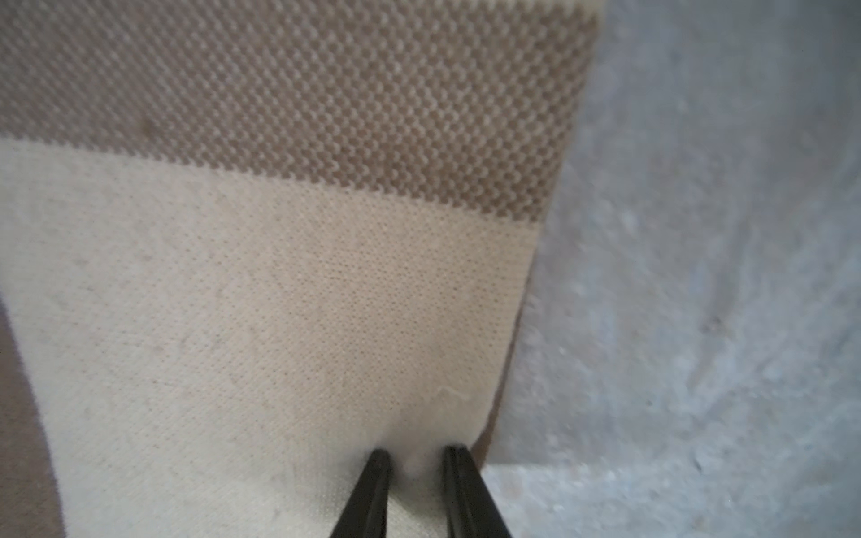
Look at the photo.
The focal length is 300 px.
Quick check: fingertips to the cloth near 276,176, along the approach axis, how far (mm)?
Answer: about 8mm
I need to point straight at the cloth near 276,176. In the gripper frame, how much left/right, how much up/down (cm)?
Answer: left 3.3cm, then up 7.7cm
